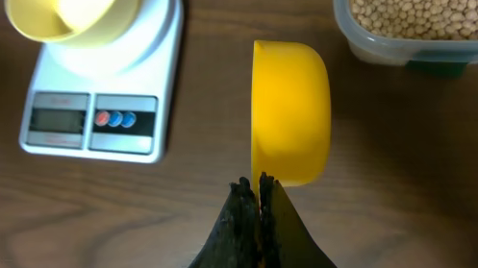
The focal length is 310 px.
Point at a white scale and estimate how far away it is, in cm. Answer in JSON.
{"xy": [100, 90], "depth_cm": 30.7}
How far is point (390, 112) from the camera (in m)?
0.275
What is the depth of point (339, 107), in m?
0.284
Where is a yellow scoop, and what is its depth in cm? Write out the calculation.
Position in the image: (290, 95)
Opposite edges: (252, 117), (330, 117)
Span in pixels = 330 − 252 = 78 px
Real span ≈ 2.8 cm
Distance from the camera = focal length × real span ÷ span in pixels = 310 × 2.8 ÷ 78 = 11.1 cm
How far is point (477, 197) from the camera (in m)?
0.243
